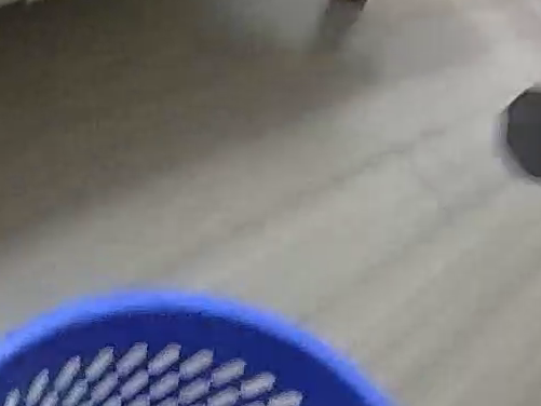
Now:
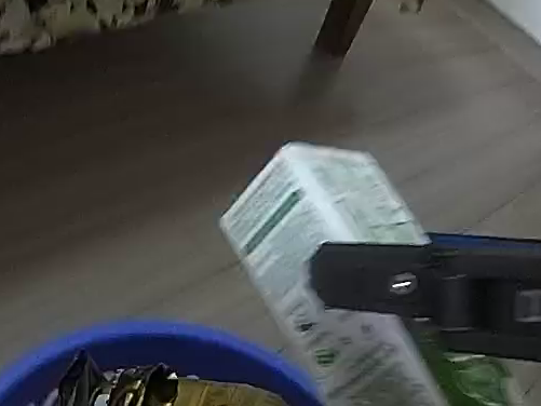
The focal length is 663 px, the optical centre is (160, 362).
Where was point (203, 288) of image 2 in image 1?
[216, 251]
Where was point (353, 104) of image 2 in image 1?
[373, 54]
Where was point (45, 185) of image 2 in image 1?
[45, 144]
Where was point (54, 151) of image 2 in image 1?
[54, 108]
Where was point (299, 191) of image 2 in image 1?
moved
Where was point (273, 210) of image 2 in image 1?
moved
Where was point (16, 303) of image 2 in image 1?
[13, 273]
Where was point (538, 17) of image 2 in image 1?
out of view
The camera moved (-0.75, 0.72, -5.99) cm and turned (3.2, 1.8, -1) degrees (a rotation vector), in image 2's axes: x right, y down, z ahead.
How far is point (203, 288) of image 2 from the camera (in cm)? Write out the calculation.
Same point in image 1: (216, 251)
Lens distortion: small
Corrected for the turn = (216, 251) rotated by (-3.2, -1.8, 1) degrees = (196, 290)
Shift in x = 196 - 203 = -7 px, too small to triangulate
Depth by eye ≈ 72.9 cm
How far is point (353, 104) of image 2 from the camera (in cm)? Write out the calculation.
Same point in image 1: (373, 54)
Lens distortion: too large to triangulate
Depth by eye ≈ 101.5 cm
